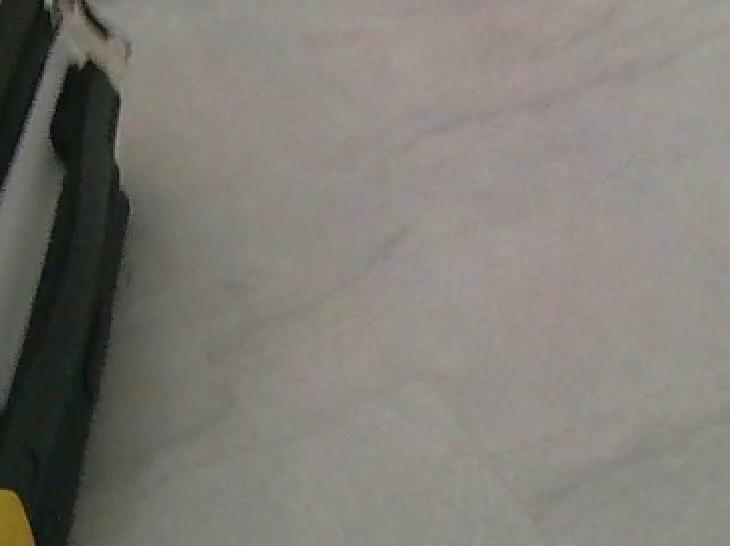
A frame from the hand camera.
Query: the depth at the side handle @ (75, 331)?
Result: around 25.9 centimeters
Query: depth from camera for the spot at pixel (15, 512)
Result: around 9.6 centimeters
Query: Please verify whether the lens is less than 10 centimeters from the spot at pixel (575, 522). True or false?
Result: false
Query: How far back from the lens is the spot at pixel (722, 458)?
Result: around 23.8 centimeters
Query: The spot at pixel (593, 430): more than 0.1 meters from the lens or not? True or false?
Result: true
